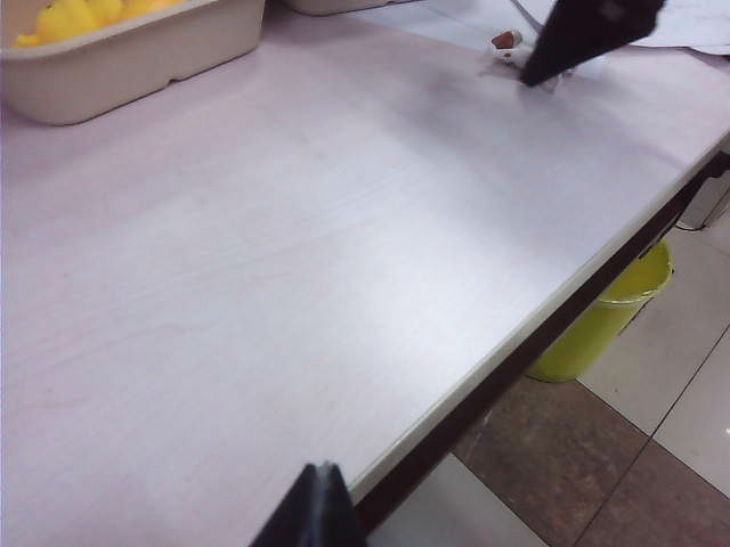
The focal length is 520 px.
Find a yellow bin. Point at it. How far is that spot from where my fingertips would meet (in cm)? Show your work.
Where the fingertips would meet: pixel (324, 482), depth ≈ 9.5 cm
Yellow bin: pixel (586, 339), depth ≈ 89.3 cm
Ahead = object depth - fingertip depth = 89.3 - 9.5 = 79.8 cm
Right of the fingertips ≈ 37.4 cm
Down from the fingertips ≈ 7.3 cm
Total distance = √(ahead² + right² + down²) = √(79.8² + 37.4² + 7.3²) = 88.4 cm
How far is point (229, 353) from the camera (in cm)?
19.1
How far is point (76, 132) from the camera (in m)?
0.267
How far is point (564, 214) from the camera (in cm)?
25.3
